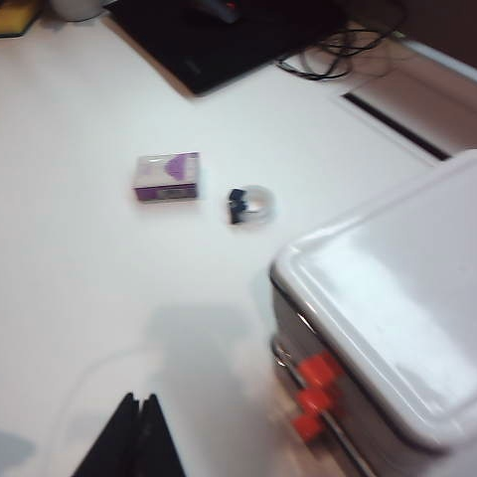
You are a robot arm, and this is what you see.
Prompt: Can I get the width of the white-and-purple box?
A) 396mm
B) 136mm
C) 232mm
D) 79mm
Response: D) 79mm

